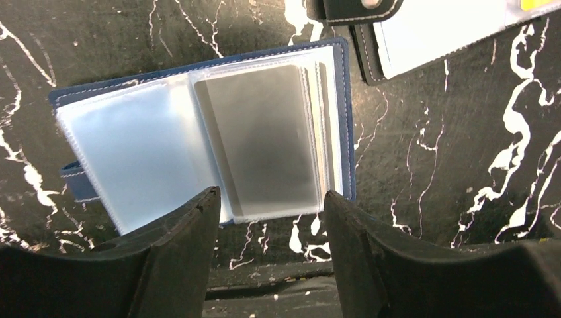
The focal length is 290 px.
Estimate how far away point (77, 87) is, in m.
0.151
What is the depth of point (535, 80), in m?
0.176
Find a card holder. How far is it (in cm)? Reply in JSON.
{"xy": [234, 122], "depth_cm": 15.2}
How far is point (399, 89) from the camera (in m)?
0.170
